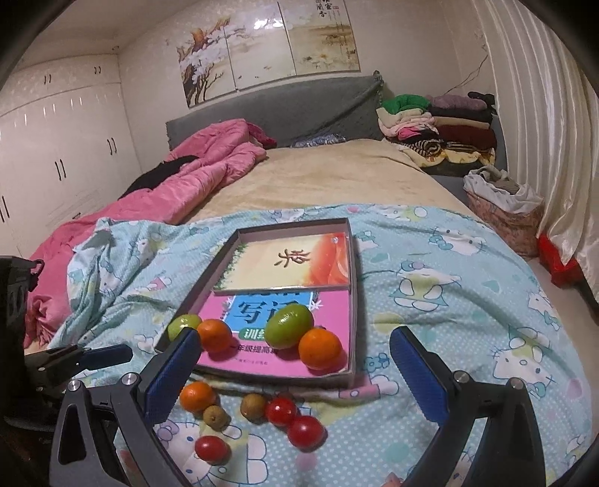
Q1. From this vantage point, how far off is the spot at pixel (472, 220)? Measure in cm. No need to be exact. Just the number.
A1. 38

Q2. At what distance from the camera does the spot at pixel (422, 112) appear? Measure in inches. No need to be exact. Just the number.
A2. 46

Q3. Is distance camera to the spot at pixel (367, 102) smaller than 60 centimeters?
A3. nope

